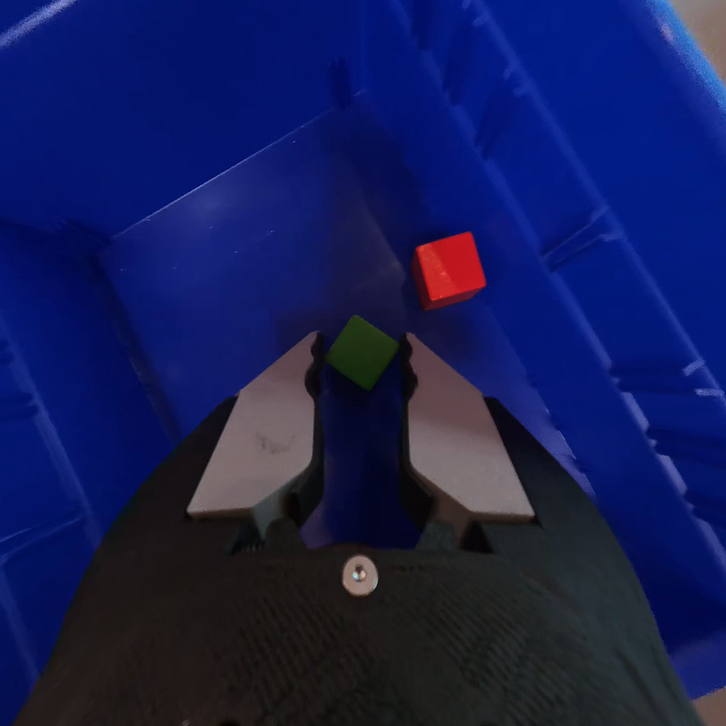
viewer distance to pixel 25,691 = 84 mm
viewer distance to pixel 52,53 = 101 mm
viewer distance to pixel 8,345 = 119 mm
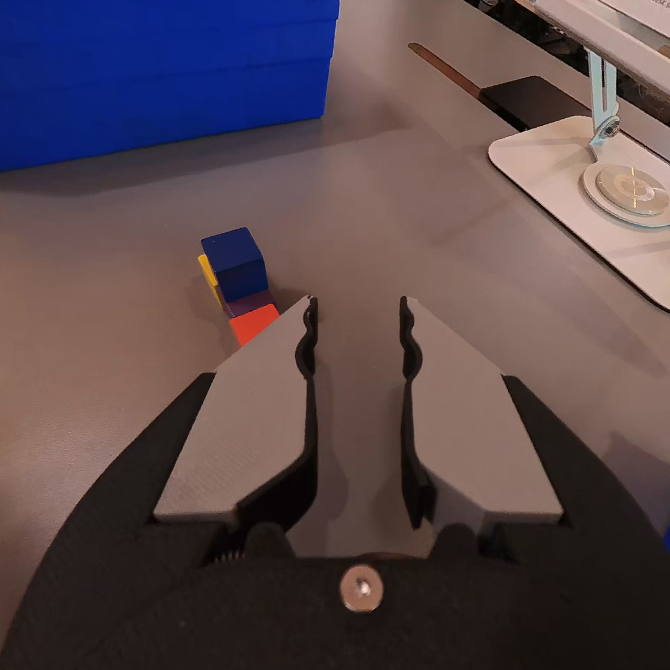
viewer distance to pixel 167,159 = 306 mm
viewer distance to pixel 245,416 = 83 mm
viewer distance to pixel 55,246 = 254 mm
